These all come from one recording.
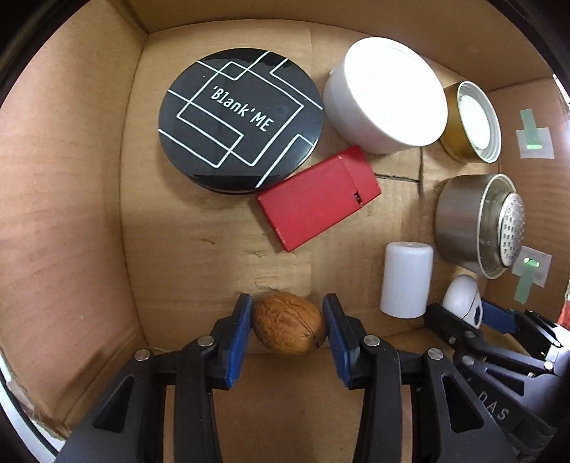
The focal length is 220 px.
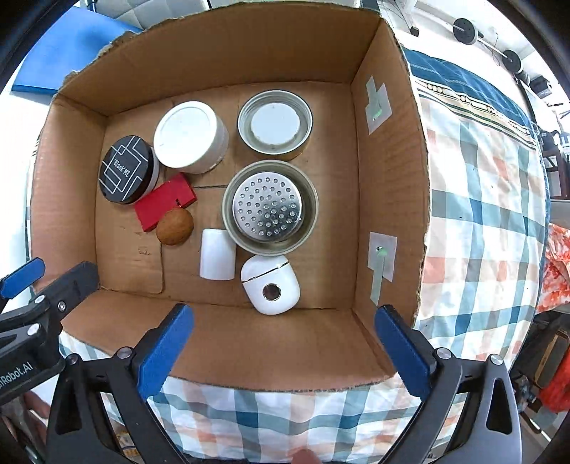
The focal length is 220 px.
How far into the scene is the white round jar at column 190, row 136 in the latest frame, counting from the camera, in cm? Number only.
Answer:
16.4
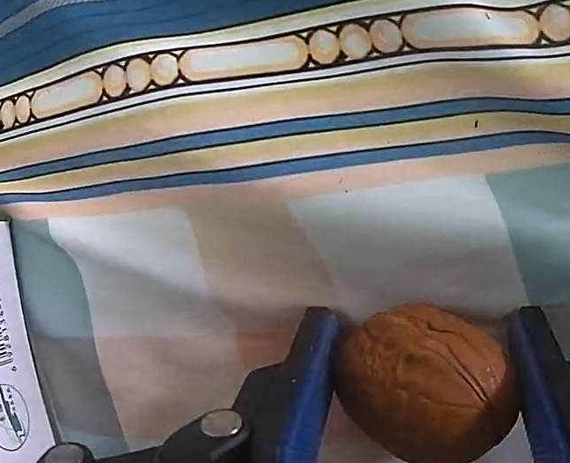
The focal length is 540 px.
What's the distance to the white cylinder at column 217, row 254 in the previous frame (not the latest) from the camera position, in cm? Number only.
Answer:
18.7
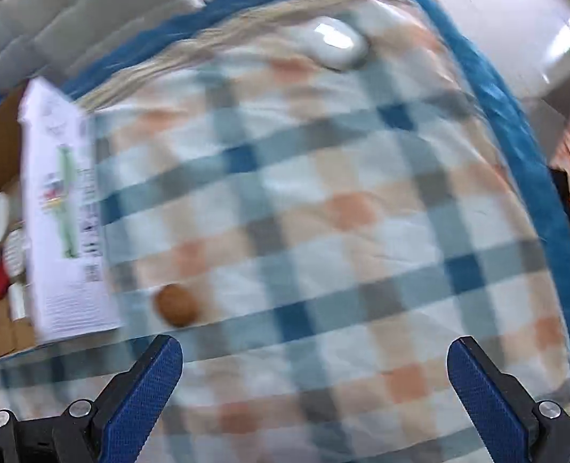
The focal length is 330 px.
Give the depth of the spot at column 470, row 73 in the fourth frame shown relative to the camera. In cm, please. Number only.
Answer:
24.4
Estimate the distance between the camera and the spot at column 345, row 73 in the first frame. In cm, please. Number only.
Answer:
6.4
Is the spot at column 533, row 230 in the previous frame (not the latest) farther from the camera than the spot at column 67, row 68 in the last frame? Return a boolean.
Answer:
false
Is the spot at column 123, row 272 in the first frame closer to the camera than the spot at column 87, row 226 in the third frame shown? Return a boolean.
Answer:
true
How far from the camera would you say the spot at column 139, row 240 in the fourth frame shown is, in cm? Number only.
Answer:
29.6
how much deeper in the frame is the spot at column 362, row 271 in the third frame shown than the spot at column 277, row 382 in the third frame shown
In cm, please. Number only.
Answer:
2.1
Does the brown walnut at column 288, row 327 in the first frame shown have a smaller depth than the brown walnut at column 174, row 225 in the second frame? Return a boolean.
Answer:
true
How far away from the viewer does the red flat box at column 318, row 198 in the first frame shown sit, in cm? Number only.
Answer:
9.8
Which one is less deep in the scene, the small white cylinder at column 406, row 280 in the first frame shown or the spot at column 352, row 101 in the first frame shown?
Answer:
spot at column 352, row 101 in the first frame shown
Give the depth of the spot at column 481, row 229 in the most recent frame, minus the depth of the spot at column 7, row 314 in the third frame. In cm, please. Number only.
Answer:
9.7
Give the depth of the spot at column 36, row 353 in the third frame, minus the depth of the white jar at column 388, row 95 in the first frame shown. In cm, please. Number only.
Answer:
8.0
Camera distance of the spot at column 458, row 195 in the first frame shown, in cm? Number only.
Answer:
9.5
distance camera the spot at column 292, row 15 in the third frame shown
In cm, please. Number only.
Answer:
11.2
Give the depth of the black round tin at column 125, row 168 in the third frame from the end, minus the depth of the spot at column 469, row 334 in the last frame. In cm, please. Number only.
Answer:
-5.5
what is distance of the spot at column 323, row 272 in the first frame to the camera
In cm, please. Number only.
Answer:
11.8
